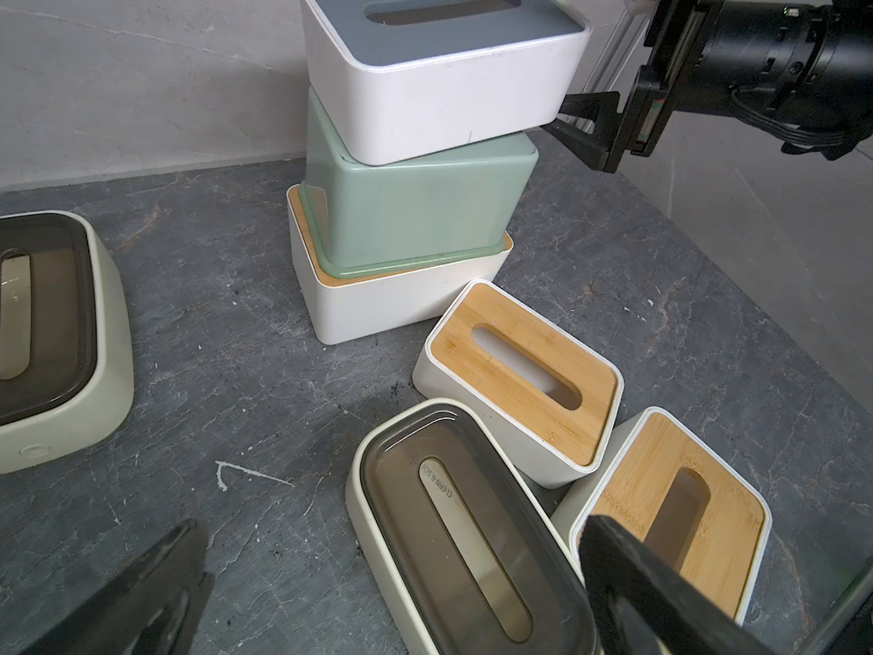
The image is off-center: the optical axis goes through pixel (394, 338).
(1) Report x, y, z in metres for the dark lid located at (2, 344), relative to the camera, with axes x right, y down, z forward.
Solution: -0.291, 0.011, 0.283
